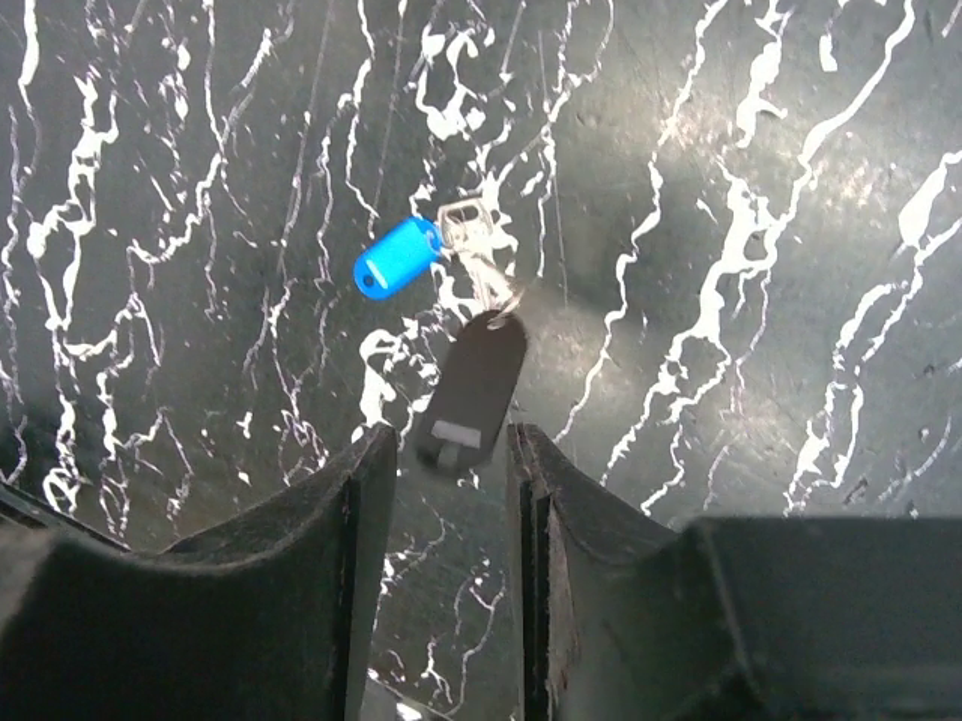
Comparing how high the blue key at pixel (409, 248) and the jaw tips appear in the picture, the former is higher.
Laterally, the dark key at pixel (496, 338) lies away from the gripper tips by 1.6 centimeters right.
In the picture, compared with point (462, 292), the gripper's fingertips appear lower.
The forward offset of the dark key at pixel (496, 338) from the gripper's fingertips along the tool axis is 9.5 centimeters.
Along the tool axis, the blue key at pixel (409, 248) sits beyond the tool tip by 12.6 centimeters.
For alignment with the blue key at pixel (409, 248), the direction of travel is left.
